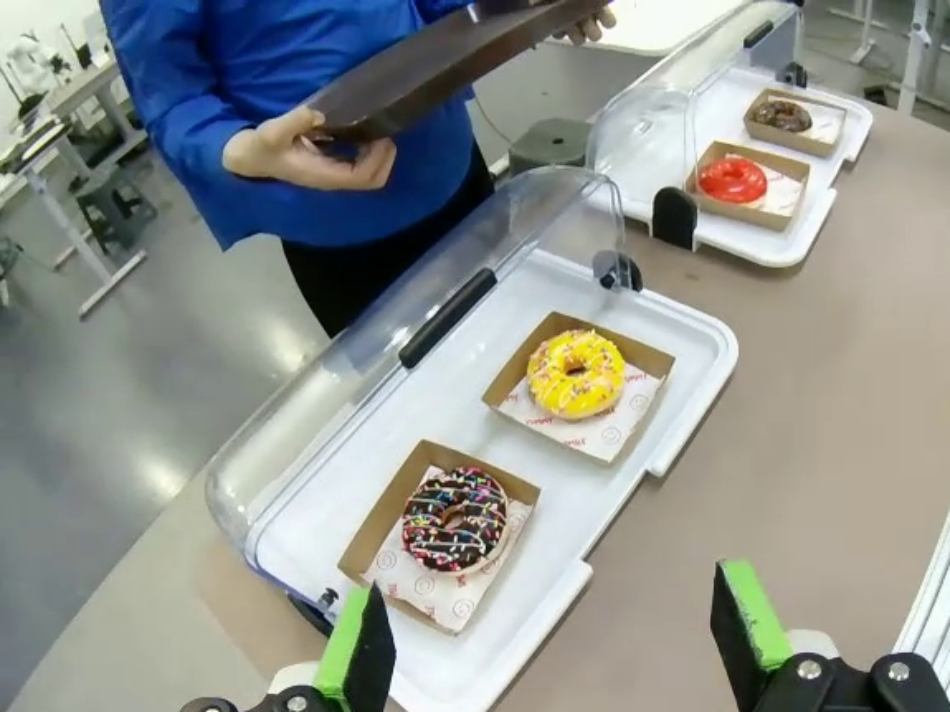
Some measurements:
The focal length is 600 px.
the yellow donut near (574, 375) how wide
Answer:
I'd say 9 centimetres.
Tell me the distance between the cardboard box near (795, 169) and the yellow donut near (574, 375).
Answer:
Roughly 44 centimetres.
